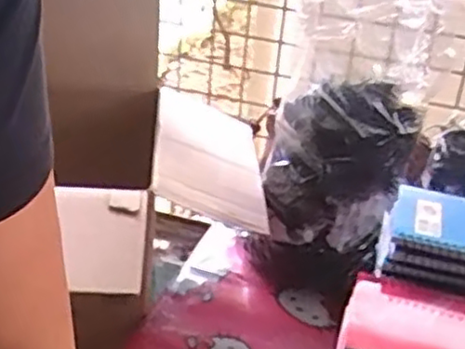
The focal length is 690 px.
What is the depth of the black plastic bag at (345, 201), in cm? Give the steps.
Edges: (362, 82), (287, 289)
Physical size ≈ 26.2 cm
Apparent size = √((362 − 287)² + (289 − 82)²) = 220 px
Distance from the camera = focal length × physical size / apparent size = 690 × 26.2 / 220 = 82.2 cm
